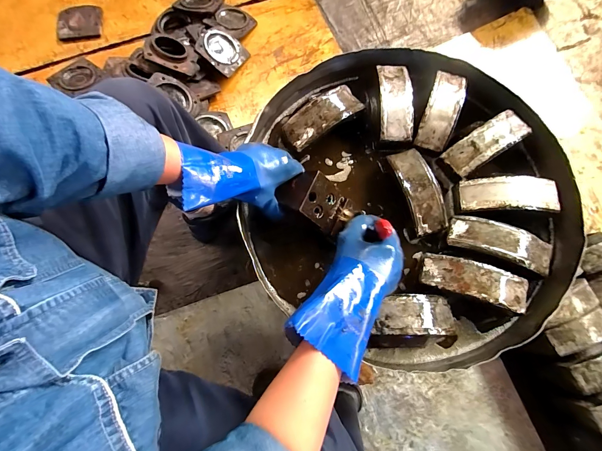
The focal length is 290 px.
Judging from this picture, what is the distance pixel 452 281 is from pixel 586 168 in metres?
0.915

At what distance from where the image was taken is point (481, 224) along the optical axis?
499 mm

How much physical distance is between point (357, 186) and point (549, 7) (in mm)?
1336

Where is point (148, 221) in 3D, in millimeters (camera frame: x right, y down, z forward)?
(-264, -8, 510)

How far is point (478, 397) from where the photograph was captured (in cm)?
75.4

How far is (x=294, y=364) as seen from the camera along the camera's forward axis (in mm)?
322

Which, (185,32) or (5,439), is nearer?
(5,439)

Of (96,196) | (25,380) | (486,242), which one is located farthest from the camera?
(486,242)

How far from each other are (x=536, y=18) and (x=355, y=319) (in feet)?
4.828

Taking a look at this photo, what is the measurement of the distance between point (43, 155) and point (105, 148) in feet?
0.167

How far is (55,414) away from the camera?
17.4 centimetres

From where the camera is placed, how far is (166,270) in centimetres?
86.9

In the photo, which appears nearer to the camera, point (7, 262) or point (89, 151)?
point (7, 262)

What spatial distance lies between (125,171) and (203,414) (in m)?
0.310

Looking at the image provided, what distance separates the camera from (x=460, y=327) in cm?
50.8

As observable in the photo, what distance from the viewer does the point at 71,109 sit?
0.883ft

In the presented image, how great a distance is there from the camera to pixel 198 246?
2.881 ft

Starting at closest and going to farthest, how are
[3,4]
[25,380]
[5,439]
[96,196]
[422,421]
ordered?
[5,439], [25,380], [96,196], [422,421], [3,4]

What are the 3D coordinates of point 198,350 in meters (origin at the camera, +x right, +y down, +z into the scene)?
(-0.277, 0.340, 0.796)

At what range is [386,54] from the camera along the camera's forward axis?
0.585m

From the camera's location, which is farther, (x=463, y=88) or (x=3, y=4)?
(x=3, y=4)

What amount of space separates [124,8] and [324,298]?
1.532 meters

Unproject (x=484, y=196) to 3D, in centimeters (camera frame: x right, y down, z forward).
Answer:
(31.9, -4.9, 51.0)
